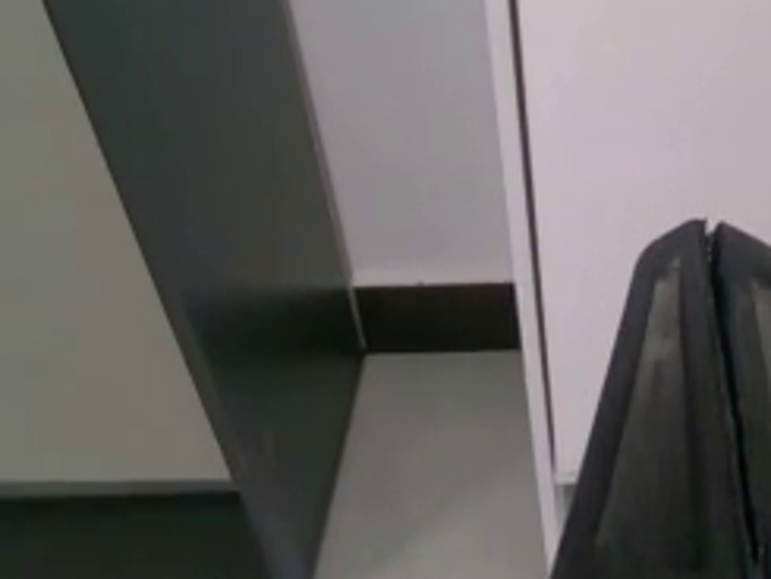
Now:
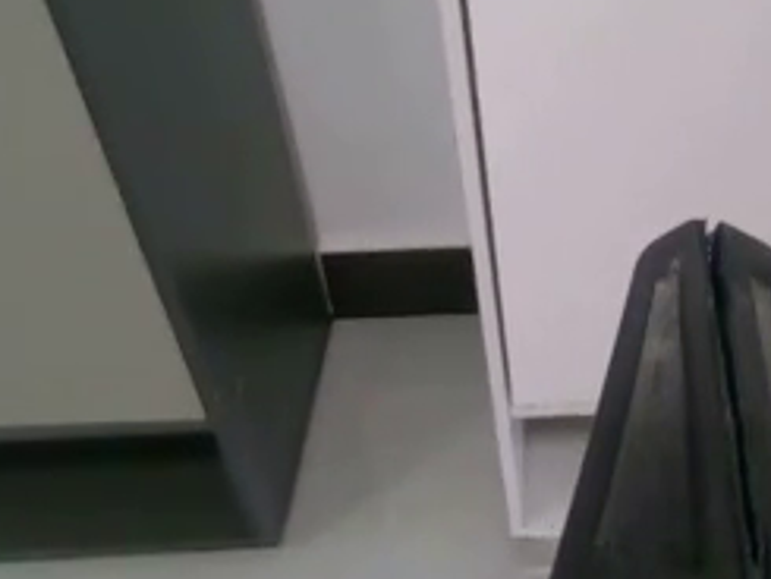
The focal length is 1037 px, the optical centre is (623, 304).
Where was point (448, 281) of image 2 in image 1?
[490, 317]
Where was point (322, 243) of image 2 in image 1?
[356, 277]
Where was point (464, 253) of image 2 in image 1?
[507, 288]
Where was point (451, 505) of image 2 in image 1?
[487, 562]
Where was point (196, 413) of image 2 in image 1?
[220, 472]
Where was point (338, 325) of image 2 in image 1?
[370, 361]
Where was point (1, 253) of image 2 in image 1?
[17, 308]
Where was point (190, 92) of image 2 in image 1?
[221, 132]
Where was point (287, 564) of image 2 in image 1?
out of view
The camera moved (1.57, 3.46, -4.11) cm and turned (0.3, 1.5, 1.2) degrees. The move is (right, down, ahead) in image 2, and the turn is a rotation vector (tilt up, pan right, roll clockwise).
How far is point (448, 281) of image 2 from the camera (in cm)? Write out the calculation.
In image 1: (490, 317)
Lens distortion: small
Without the rotation = (490, 317) rotated by (-0.3, -1.5, -1.2) degrees = (463, 326)
Disparity in y = 326 - 281 = 45 px
Pixels from centre = 326 - 304 = 22 px
Depth = (focal length * move down - pixels from centre * move ahead) / disparity = (1037 * 3.46 - 22 * (-4.11)) / 45 = (3588.02 - (-90.42)) / 45 = 3678.44 / 45 = 81.7 cm
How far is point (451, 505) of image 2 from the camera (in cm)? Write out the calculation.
In image 1: (487, 562)
Lens distortion: small
Without the rotation = (487, 562) rotated by (-0.3, -1.5, -1.2) degrees = (465, 572)
Disparity in y = 572 - 505 = 67 px
Pixels from centre = 572 - 304 = 268 px
Depth = (focal length * move down - pixels from centre * move ahead) / disparity = (1037 * 3.46 - 268 * (-4.11)) / 67 = (3588.02 - (-1101.48)) / 67 = 4689.5 / 67 = 70.0 cm
